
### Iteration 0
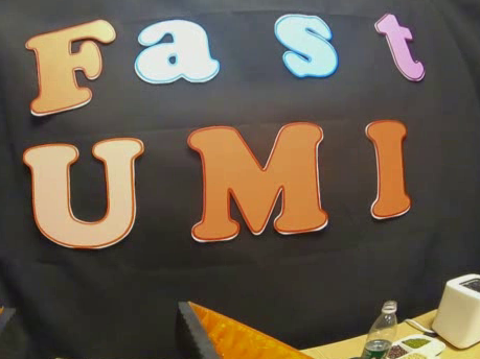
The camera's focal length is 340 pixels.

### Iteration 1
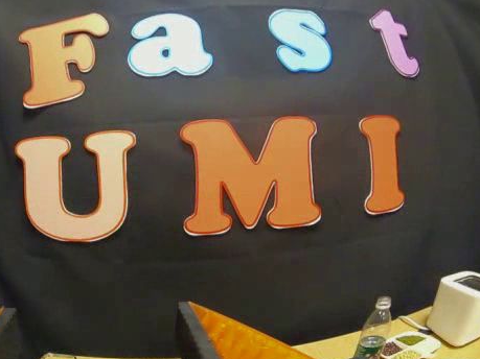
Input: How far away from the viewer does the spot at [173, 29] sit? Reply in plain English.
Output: Measured from the camera, the spot at [173, 29] is 85.8 centimetres away.
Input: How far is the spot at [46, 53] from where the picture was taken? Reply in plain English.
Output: From where the picture was taken, the spot at [46, 53] is about 78.6 centimetres away.
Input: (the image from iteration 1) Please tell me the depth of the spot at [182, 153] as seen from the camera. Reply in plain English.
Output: From where the picture was taken, the spot at [182, 153] is about 81.2 centimetres away.
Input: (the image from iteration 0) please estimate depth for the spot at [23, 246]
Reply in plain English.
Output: Along the camera's viewing axis, the spot at [23, 246] is 74.8 centimetres out.
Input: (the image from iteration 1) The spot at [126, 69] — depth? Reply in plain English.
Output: Seen from the camera, the spot at [126, 69] lies at a depth of 82.2 centimetres.
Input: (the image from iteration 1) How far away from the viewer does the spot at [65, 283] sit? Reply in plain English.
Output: The camera depth at the spot at [65, 283] is 74.9 centimetres.
